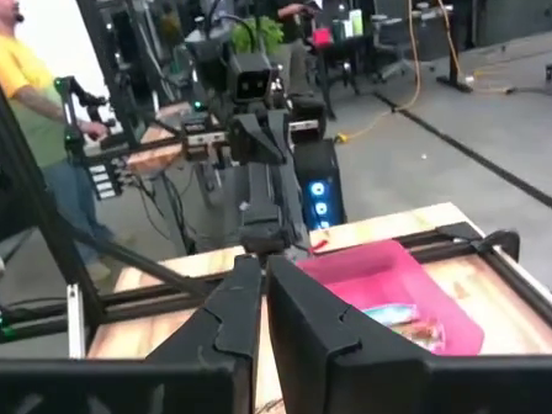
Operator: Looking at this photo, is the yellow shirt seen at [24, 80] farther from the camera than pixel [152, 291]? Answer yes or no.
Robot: yes
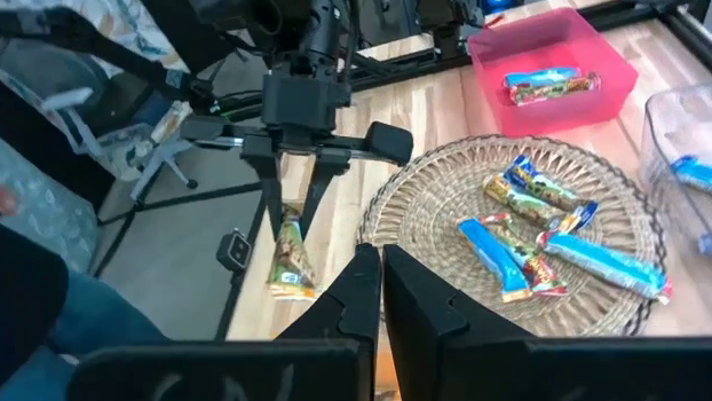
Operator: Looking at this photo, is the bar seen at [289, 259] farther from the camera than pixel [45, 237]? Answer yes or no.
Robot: no
